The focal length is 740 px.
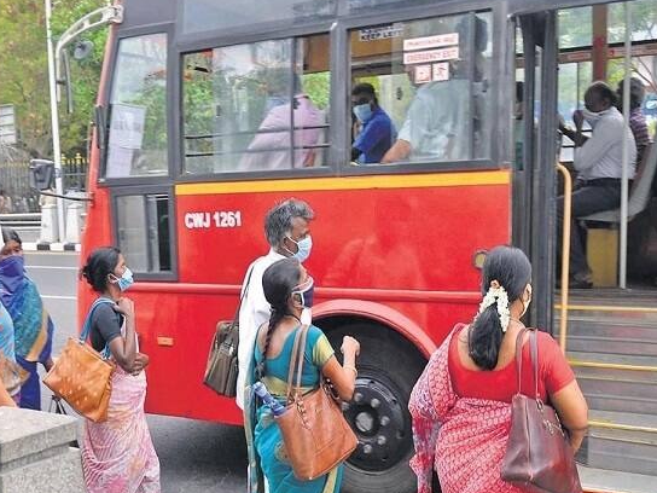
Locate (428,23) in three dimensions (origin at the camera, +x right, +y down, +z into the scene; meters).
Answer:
(0.51, -1.15, 3.81)

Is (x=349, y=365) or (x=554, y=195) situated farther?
(x=554, y=195)

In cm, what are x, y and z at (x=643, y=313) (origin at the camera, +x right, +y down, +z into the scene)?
(168, 36, 395)

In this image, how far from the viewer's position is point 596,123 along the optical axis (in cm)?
508

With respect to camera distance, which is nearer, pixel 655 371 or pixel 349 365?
pixel 349 365

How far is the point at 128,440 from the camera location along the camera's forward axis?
342cm

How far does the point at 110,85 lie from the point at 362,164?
1891 millimetres

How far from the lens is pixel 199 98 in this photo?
14.9 ft

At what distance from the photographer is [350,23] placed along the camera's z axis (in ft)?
13.1

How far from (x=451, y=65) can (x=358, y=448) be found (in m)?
2.12

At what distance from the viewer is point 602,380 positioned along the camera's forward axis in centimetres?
383

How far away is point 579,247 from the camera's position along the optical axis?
500cm

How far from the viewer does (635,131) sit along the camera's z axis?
5.29m

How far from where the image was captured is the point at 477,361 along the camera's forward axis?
7.85ft

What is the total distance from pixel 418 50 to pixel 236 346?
1.79 metres

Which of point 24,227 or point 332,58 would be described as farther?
point 24,227

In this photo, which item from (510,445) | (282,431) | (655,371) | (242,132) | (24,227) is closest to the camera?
(510,445)

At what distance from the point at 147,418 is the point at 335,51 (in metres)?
3.50

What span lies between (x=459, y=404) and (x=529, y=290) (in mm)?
448

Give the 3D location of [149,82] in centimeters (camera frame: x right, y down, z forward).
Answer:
(-113, -103, 469)

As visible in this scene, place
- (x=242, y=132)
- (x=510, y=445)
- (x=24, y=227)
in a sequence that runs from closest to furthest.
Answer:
(x=510, y=445)
(x=242, y=132)
(x=24, y=227)

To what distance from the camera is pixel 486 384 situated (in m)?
2.41

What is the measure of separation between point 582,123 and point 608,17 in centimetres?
83
